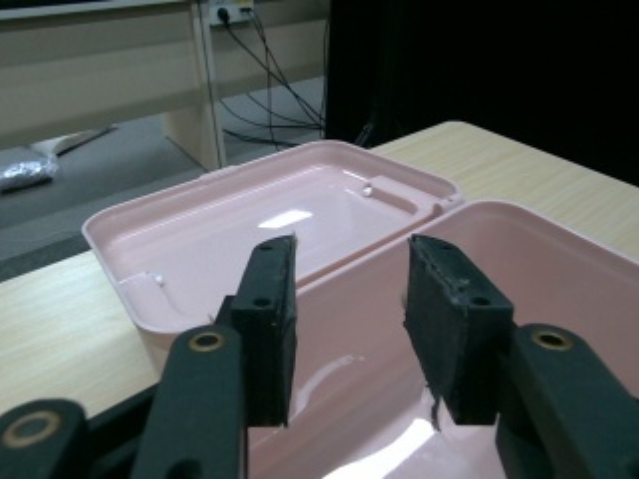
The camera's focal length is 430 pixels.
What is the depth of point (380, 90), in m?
1.443
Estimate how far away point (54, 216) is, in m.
1.581
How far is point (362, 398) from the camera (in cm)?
29.2
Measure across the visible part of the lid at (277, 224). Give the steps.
Actual size ≈ 22.2 cm
Edges: (112, 280), (426, 174)
Apparent size = √((426 - 112)² + (280 - 174)²) = 331 px
